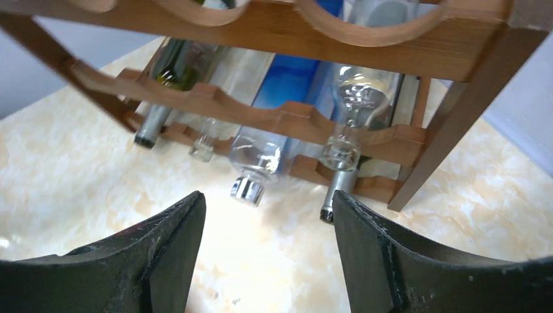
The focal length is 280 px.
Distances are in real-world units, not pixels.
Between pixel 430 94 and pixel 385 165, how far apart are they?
13.2 cm

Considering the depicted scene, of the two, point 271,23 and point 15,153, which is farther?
point 15,153

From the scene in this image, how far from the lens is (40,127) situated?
50.9cm

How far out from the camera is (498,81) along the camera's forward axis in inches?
5.26

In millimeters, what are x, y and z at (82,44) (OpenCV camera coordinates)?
(-378, -223, 542)

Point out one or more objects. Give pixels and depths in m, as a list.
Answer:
- wine rack [365,59]: 0.155 m

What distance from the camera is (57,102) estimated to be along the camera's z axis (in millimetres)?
531

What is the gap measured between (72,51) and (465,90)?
0.658 meters

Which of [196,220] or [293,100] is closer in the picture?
[196,220]

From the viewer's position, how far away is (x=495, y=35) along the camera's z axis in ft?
0.390

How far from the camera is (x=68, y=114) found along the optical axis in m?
0.511

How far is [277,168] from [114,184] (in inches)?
10.97

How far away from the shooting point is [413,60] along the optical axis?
145mm

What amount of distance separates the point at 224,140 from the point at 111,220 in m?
0.201

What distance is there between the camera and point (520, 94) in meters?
0.329

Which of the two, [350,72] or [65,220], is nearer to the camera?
[350,72]

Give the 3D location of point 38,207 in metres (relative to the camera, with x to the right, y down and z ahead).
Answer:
(-0.371, 0.076, 0.434)

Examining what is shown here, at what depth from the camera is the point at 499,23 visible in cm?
11.5
